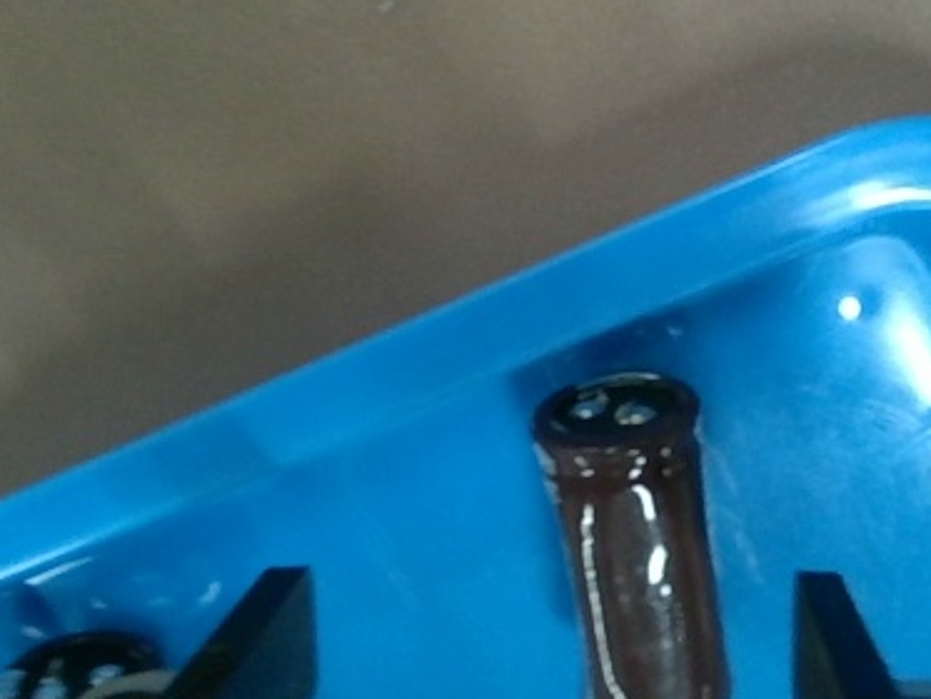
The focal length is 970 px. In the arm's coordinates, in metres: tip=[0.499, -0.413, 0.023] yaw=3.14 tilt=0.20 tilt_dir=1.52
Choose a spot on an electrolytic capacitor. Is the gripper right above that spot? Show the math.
Electrolytic capacitor: pixel (635, 577)
Spot straight below the gripper: (561, 544)
Offset right in the picture ≈ 0.014 m
Offset up in the picture ≈ 0.009 m, ignoring height (the point only appears below the landing spot because of the viewpoint)
Picture right, in the arm's axes = (cos(yaw), sin(yaw)) = (cos(3.14), sin(3.14)) = (-1.000, 0.002)
Picture up, in the arm's axes = (-sin(yaw), cos(yaw)) = (-0.002, -1.000)
Move = offset right × picture right + offset up × picture up = 0.014 × (-1.000, 0.002) + 0.009 × (-0.002, -1.000) = (-0.014, -0.009) m
Target = tip + move = (0.499, -0.413) + (-0.014, -0.009) = (0.485, -0.422) m
Distance to move = √((-0.014)² + (-0.009)²) = 0.017 m
Lined up (within 0.02 m)? 0.017 < 0.02, so yes
